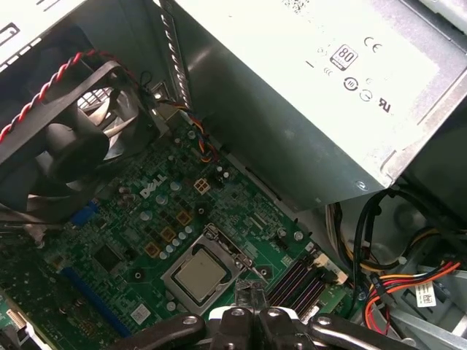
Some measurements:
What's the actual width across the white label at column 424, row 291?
1.3 centimetres
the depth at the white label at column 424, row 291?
21.4 centimetres
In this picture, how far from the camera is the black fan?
14.5 centimetres
